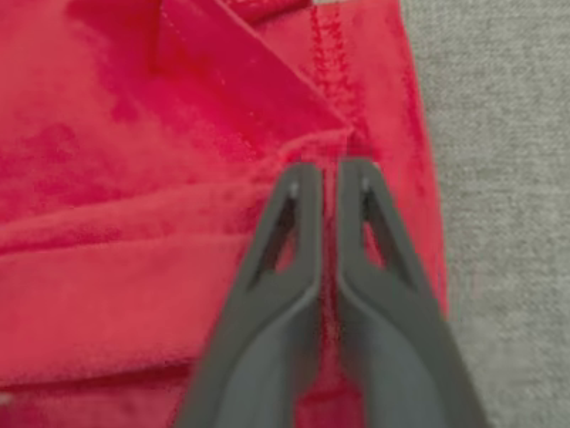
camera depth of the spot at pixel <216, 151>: 12.2 centimeters.
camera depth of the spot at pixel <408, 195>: 12.1 centimeters.
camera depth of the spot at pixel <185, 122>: 12.5 centimeters.
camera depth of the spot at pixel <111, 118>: 12.4 centimeters.
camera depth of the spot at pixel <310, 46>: 13.0 centimeters.
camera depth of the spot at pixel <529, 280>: 11.8 centimeters.
